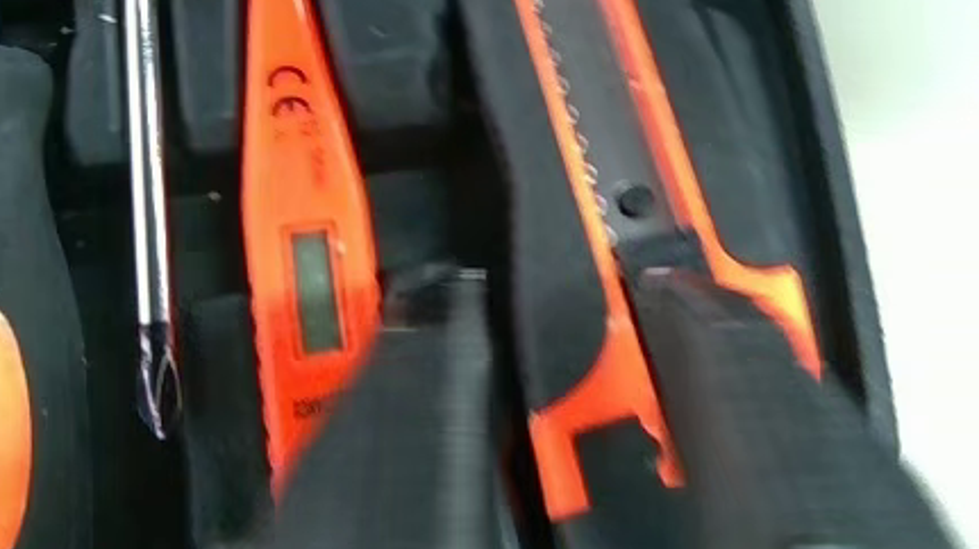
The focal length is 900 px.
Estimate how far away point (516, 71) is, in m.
0.129
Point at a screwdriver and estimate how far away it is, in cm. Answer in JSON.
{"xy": [303, 193], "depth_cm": 12.4}
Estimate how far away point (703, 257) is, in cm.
12.1
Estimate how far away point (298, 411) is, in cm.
11.6
